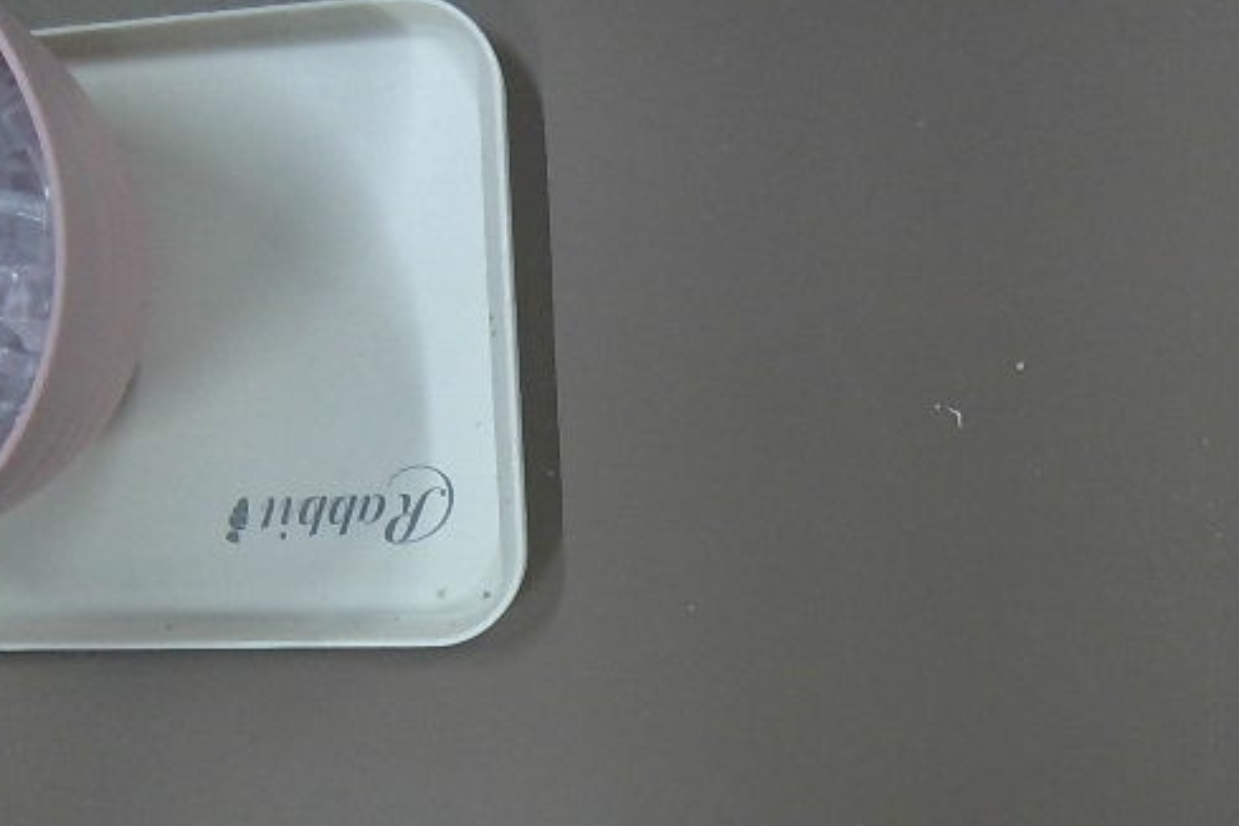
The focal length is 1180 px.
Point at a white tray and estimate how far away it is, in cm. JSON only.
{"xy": [325, 386], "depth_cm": 41.9}
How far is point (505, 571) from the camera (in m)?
0.416
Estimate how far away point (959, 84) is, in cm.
38.8
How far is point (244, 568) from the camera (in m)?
0.428
